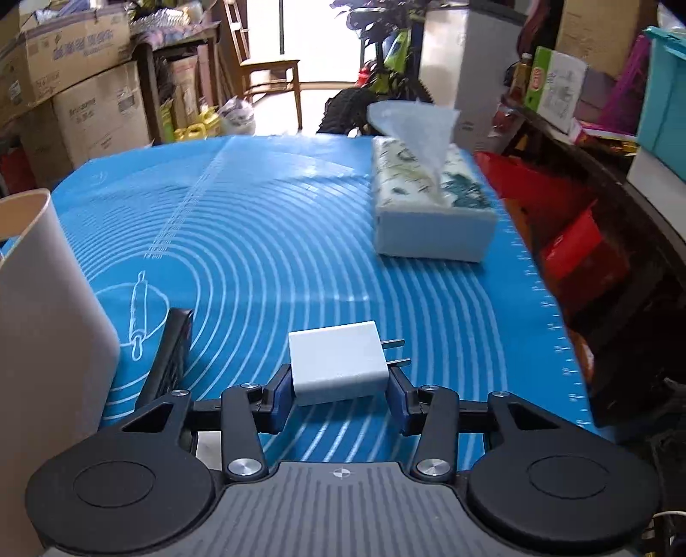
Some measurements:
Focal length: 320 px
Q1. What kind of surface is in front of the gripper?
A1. It is a table with a blue covering printed with pale curved lines.

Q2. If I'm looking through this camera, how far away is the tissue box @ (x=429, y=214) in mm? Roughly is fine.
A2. 220

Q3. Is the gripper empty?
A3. No, it's holding something.

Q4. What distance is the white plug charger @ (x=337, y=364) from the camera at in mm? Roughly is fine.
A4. 136

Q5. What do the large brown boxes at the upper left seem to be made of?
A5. Cardboard

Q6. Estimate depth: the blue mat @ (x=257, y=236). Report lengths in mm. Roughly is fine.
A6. 272

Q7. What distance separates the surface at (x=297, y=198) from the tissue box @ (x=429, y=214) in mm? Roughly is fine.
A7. 149

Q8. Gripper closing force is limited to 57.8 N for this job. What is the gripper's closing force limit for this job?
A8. The closing force limit is 57.8 N.

